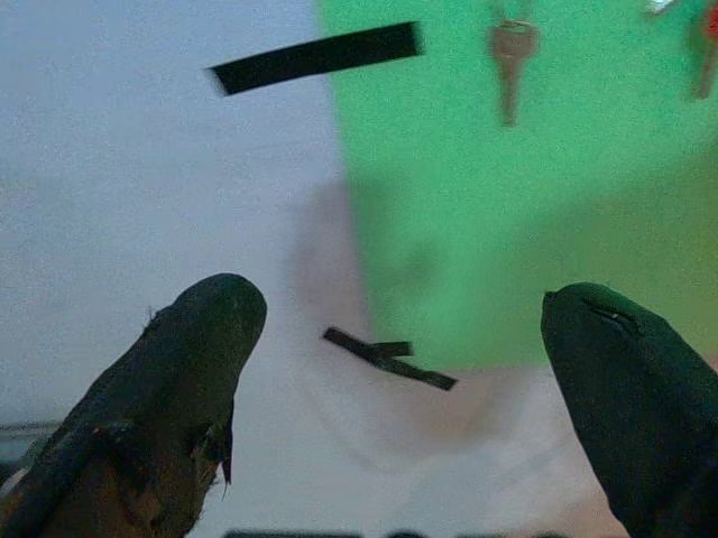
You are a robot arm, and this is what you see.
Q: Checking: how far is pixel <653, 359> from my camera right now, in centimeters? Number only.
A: 6.8
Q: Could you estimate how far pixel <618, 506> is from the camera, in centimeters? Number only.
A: 7.0
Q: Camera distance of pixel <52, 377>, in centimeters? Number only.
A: 38.6
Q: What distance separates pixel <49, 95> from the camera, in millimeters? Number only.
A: 249
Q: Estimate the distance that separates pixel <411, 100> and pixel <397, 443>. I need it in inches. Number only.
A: 12.1
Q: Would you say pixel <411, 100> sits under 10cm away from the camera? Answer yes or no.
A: no
